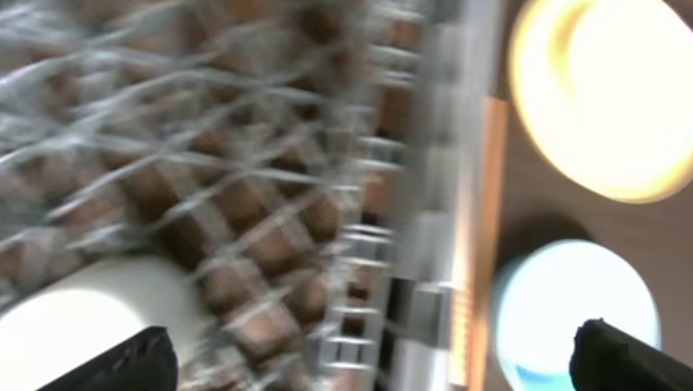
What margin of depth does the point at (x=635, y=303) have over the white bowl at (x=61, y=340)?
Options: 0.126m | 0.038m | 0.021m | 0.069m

0.126m

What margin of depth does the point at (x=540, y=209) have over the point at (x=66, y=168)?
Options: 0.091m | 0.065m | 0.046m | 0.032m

0.065m

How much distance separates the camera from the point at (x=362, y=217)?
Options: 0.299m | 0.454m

0.299m

